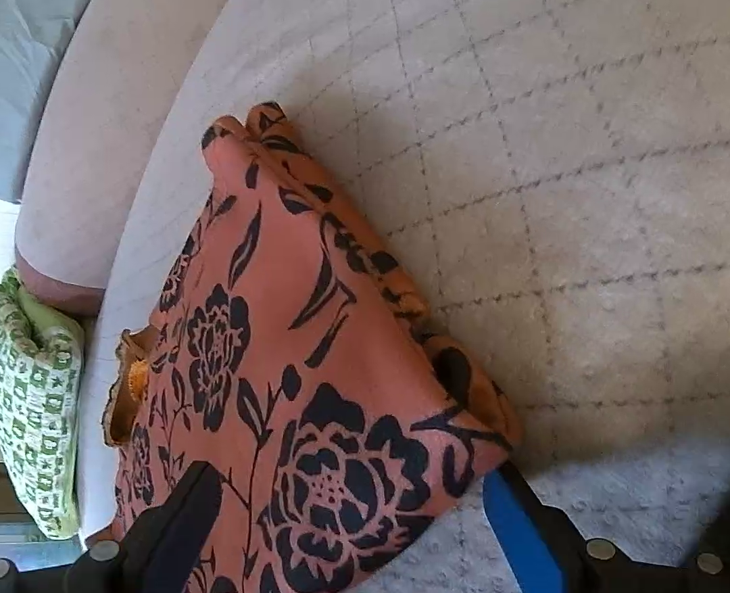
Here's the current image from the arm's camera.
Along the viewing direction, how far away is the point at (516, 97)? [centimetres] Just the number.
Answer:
13.6
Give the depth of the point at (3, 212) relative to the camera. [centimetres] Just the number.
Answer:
67.3
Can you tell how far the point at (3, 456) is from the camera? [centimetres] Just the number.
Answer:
63.6
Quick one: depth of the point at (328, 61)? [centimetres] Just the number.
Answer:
22.5
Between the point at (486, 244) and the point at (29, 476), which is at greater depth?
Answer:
point at (29, 476)
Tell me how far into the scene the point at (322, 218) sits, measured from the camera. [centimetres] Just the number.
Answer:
15.4
